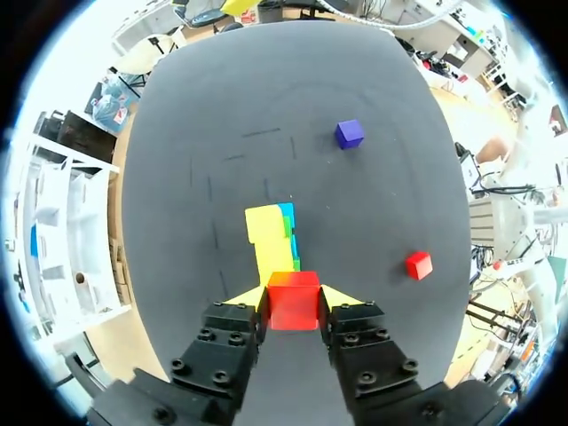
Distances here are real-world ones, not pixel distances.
From point (x=450, y=189) to point (x=178, y=147) it is forty-nine centimetres.
Measured point to point, point (x=366, y=131) and point (x=371, y=296) are twenty-five centimetres apart.
Point (x=207, y=248) lies at roughly twenty-five centimetres from the camera.
Point (x=371, y=296) has a depth from the camera of twenty-four centimetres.
Point (x=375, y=202) sits twenty-five centimetres from the camera.
